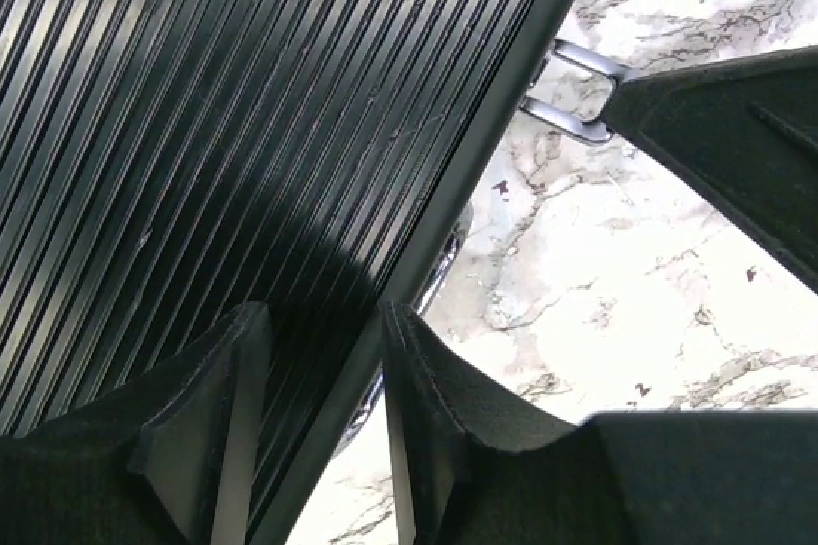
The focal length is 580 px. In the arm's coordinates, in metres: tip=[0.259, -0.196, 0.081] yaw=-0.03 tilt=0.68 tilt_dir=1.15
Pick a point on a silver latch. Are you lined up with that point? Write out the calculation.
Silver latch: pixel (587, 131)
Spot straight below the gripper: (316, 308)
Offset right in the picture ≈ 0.130 m
Offset up in the picture ≈ 0.040 m
Picture right, in the arm's axes = (cos(yaw), sin(yaw)) = (cos(-0.03), sin(-0.03)) = (1.000, -0.030)
Picture up, in the arm's axes = (-sin(yaw), cos(yaw)) = (0.030, 1.000)
Move = offset right × picture right + offset up × picture up = 0.130 × (1.000, -0.030) + 0.040 × (0.030, 1.000) = (0.131, 0.036) m
New position = tip + move = (0.259, -0.196) + (0.131, 0.036) = (0.390, -0.160) m
Length of the move = √(0.131² + 0.036²) = 0.136 m
Lined up (within 0.02 m)? 0.136 ≥ 0.02, so no
